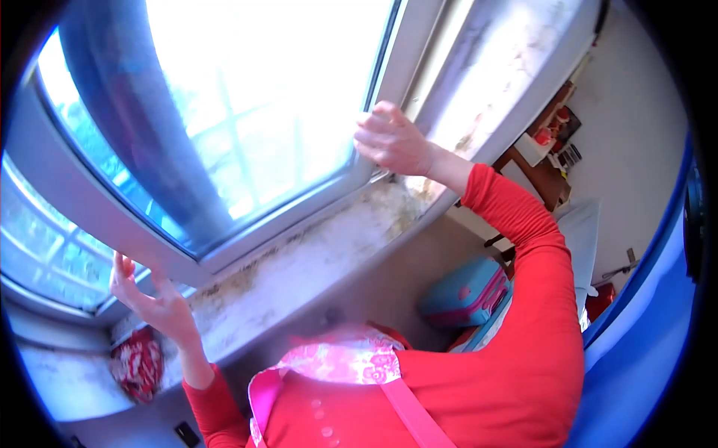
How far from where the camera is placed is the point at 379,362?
232 mm

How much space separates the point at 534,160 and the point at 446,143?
1170 millimetres

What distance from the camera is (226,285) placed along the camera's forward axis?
0.394 m

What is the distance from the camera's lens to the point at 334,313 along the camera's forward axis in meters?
1.173

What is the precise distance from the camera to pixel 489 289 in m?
0.877

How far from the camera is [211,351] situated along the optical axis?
332 mm

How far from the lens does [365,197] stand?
1.749ft

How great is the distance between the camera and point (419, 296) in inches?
44.75

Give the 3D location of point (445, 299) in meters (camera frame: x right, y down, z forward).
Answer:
(0.465, 0.367, 1.012)

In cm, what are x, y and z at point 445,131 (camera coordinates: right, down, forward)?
(17.6, -17.0, 37.6)

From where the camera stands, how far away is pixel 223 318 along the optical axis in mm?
366

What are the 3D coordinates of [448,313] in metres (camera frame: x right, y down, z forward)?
(0.476, 0.438, 0.987)

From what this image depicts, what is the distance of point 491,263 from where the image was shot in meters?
1.061
